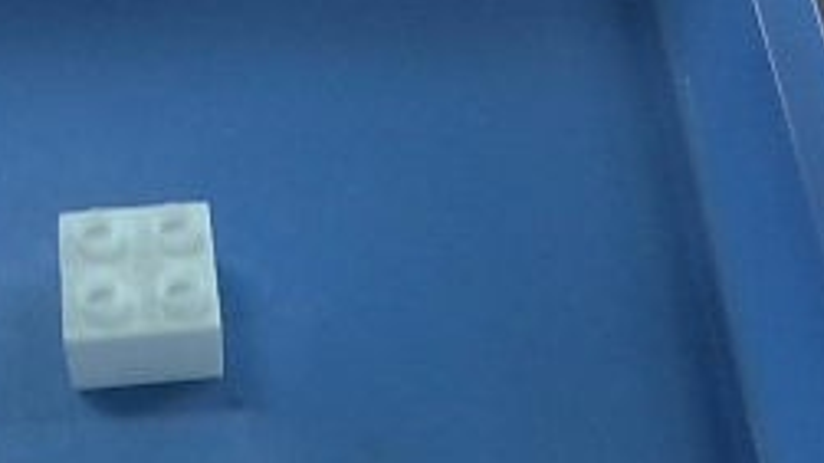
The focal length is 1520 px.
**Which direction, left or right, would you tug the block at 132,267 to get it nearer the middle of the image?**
right

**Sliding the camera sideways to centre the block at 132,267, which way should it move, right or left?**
left

